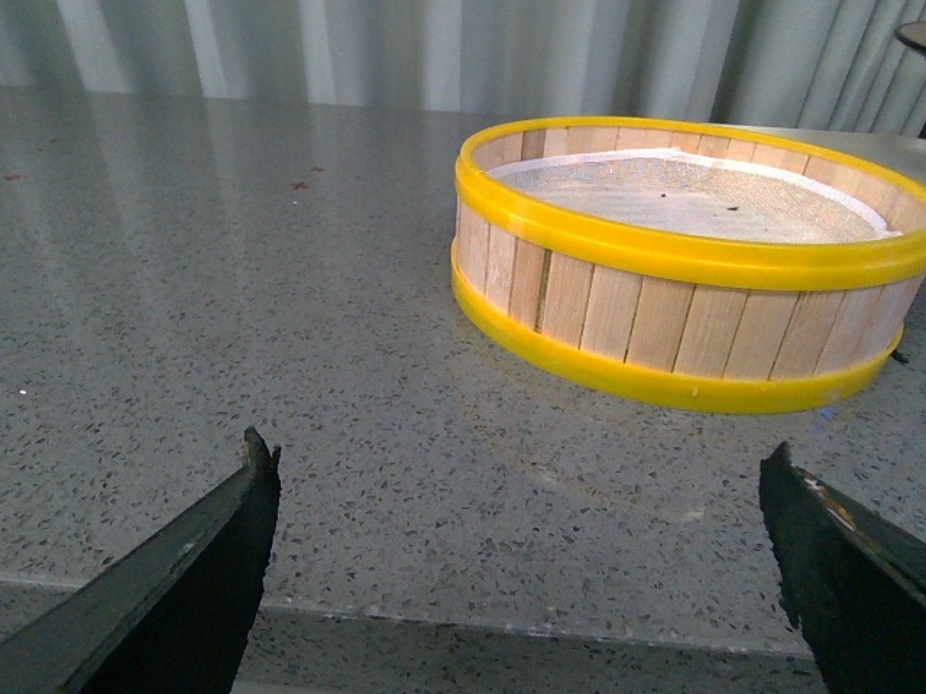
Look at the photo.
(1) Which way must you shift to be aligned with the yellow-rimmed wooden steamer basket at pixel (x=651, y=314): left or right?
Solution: right
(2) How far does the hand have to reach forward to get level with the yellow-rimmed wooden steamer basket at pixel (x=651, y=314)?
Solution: about 10.8cm
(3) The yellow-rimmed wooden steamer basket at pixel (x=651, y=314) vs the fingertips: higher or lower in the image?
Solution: higher
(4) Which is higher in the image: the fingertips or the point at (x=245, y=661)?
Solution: the fingertips
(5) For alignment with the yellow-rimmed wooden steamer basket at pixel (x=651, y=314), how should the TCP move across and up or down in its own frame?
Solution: 5.9cm to the right, then 2.1cm down
